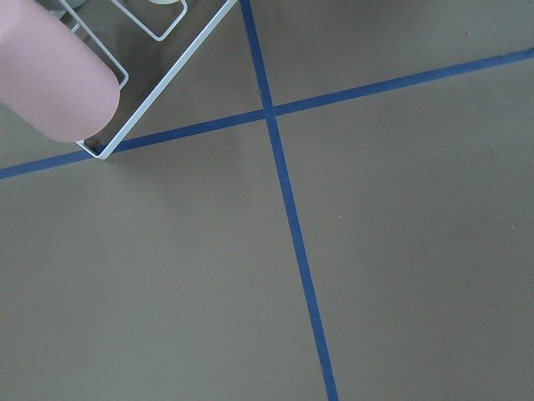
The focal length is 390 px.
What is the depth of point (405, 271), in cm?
37.4
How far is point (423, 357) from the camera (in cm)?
37.2
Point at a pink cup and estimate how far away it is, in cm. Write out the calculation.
Position in the image: (56, 83)
Opposite edges: (13, 110), (75, 35)
Apparent span = √((75 - 13)² + (110 - 35)²) = 97 px
True span ≈ 6.9 cm
Depth = focal length · true span / apparent span = 390 · 6.9 / 97 = 27.7 cm
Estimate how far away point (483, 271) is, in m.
0.372
